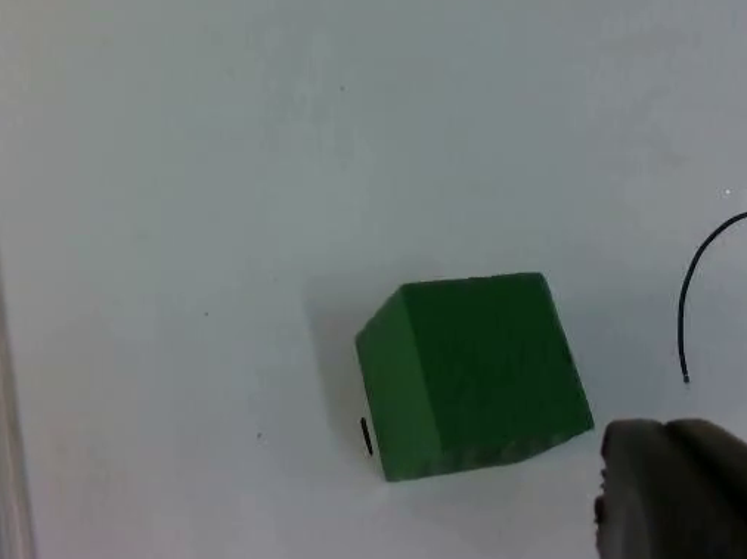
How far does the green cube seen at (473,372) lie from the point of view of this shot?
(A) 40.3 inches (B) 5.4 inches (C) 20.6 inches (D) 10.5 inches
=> D
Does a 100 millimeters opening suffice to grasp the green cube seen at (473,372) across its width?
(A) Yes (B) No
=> A
